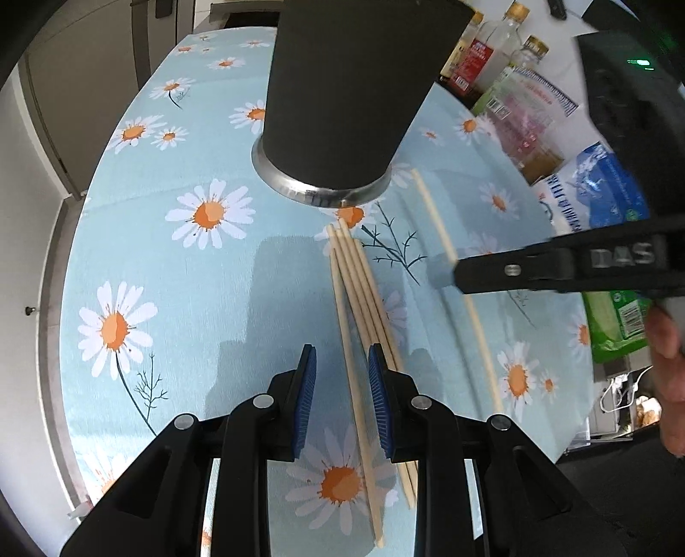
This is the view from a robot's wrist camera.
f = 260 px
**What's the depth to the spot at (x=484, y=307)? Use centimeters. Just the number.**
19.0

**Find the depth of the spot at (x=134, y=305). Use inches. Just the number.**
4.8

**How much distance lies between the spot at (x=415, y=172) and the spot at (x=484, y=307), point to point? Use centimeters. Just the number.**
14.1

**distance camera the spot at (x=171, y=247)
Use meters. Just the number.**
0.142

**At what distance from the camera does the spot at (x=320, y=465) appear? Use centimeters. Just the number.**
11.9

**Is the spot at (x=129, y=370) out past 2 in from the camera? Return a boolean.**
true

